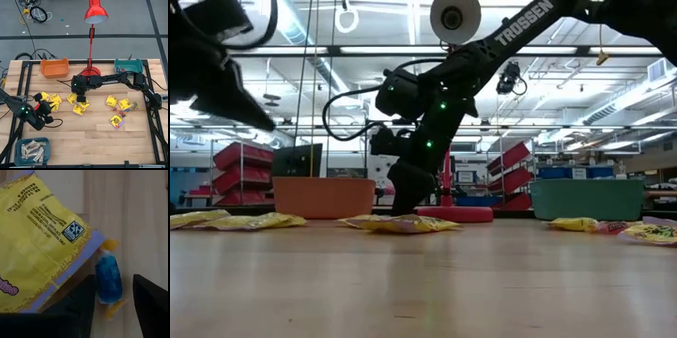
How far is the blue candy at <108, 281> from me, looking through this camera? 10.3 cm
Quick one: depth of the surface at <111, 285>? 10.2 cm
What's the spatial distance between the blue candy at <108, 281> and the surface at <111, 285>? 0.3 cm
